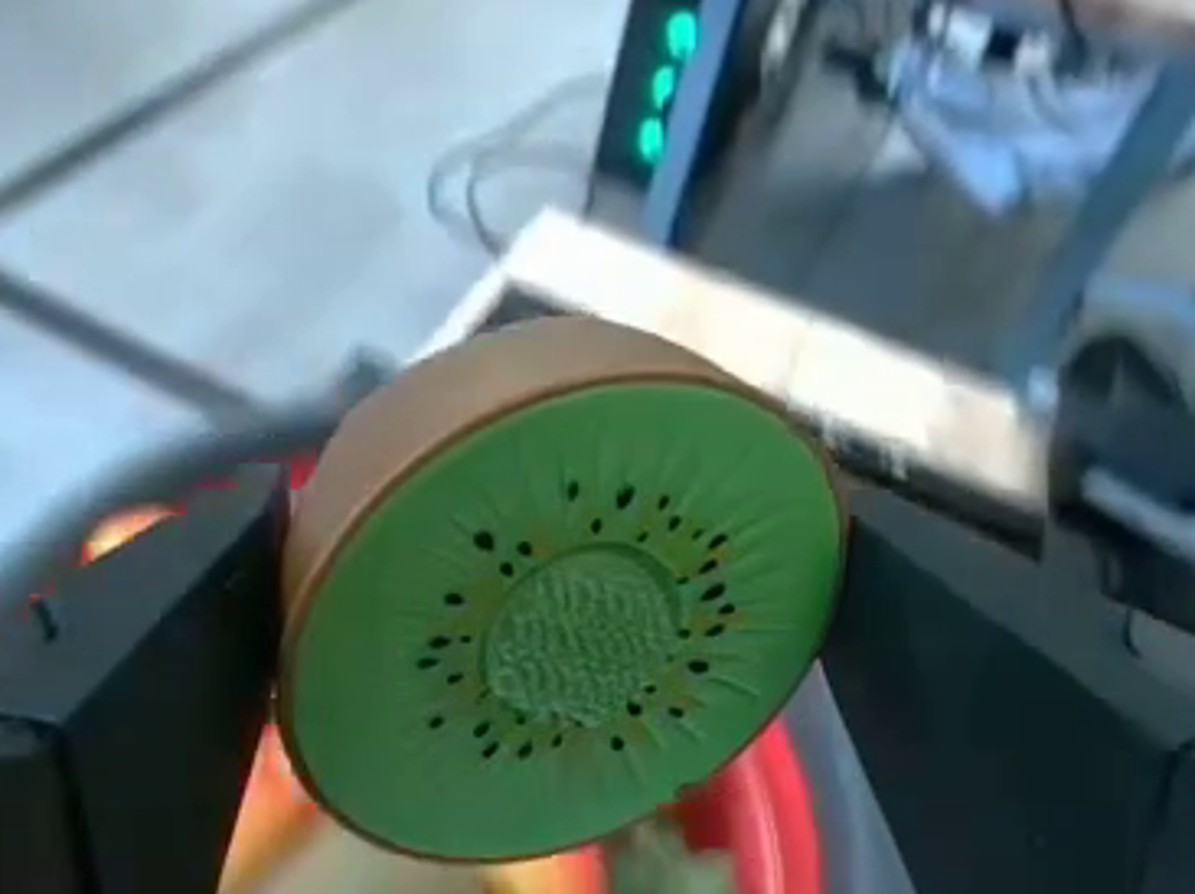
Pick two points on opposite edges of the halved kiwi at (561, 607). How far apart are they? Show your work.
Real size ≈ 4.7 cm
Opposite edges: (550, 851), (575, 316)
Size in pixels = √((575 − 550)² + (851 − 316)²) = 536 px
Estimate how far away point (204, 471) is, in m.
0.267
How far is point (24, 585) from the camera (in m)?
0.237
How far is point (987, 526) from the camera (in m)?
0.552
